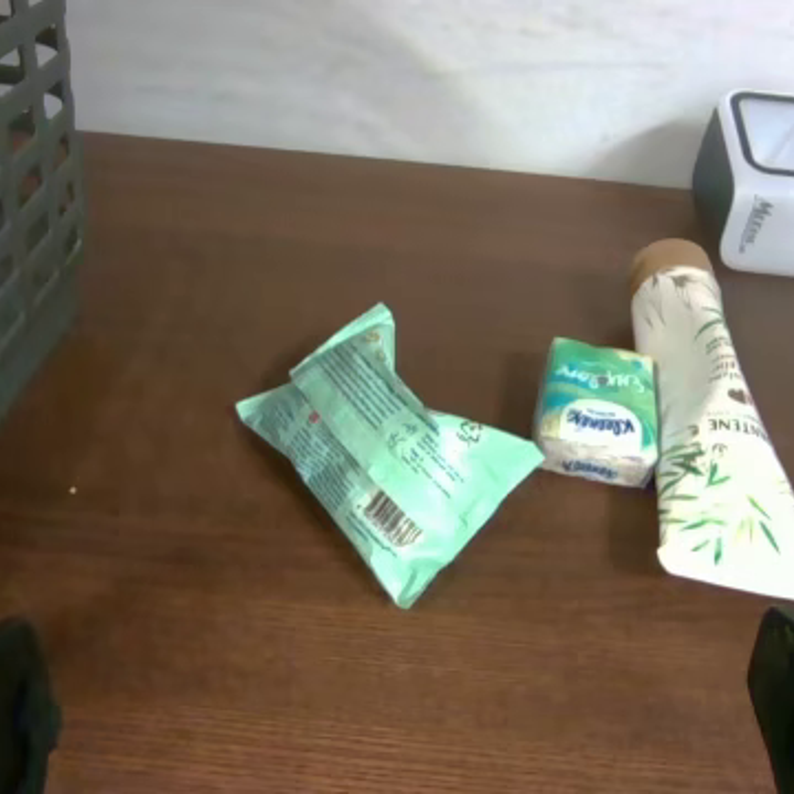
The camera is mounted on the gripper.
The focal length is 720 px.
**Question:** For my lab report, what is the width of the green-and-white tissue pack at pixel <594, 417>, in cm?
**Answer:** 5.3

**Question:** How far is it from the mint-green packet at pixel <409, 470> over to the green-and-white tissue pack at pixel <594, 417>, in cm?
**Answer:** 9.9

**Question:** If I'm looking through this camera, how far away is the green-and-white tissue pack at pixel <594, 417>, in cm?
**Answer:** 32.2

